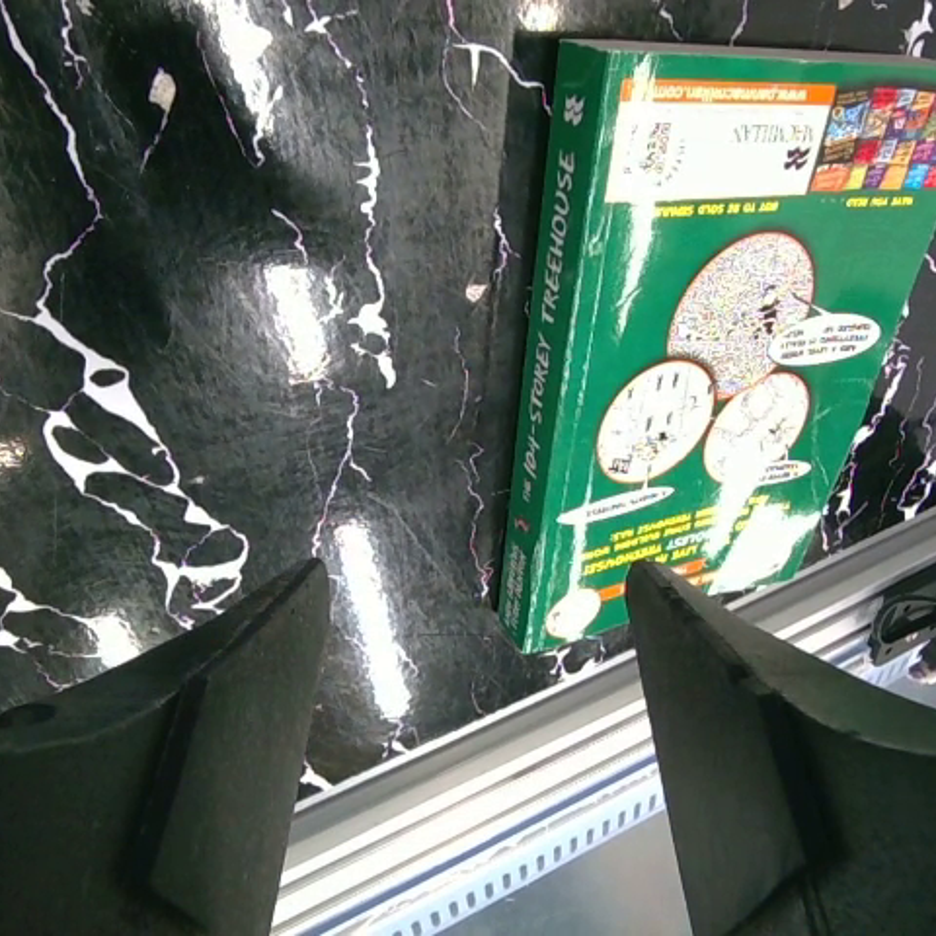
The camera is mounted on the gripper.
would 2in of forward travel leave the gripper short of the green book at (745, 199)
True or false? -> true
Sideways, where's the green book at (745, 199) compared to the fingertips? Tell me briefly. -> The lateral offset of the green book at (745, 199) from the gripper fingertips is 2.8in right.
